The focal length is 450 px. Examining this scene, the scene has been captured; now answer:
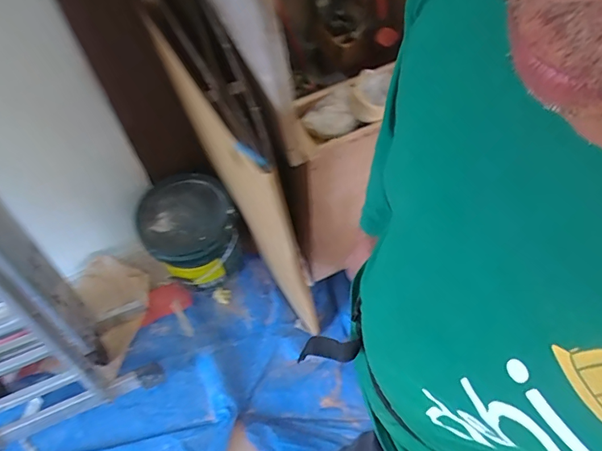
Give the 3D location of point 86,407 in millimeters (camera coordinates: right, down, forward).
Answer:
(-623, 529, 1281)

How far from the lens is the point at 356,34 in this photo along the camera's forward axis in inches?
62.91

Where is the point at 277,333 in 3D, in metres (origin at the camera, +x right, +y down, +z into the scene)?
(-0.076, 0.349, 1.445)

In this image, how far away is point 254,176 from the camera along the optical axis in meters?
0.76

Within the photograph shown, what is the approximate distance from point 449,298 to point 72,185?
51.59 inches

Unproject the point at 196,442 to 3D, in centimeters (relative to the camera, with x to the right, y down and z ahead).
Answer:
(-30.0, 62.7, 128.0)

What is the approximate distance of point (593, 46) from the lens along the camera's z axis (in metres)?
0.08

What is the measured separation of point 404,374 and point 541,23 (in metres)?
0.34

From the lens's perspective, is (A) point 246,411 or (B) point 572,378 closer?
(B) point 572,378

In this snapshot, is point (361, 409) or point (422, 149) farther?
point (361, 409)

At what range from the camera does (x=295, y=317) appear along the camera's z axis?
4.854 feet

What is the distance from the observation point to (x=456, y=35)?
276 millimetres

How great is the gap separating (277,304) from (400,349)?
115.6 centimetres

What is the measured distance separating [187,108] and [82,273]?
0.71m

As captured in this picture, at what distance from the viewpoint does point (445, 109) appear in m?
0.29

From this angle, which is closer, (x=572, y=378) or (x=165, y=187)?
(x=572, y=378)

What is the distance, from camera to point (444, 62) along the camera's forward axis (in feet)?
0.94

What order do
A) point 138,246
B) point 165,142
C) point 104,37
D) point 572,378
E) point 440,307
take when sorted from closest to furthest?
point 572,378, point 440,307, point 104,37, point 165,142, point 138,246

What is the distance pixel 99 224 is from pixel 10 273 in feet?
1.72

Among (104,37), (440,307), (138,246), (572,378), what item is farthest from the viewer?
(138,246)

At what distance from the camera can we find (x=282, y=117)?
82.4 cm

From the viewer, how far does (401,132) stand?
34.1cm

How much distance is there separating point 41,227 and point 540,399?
1416 millimetres
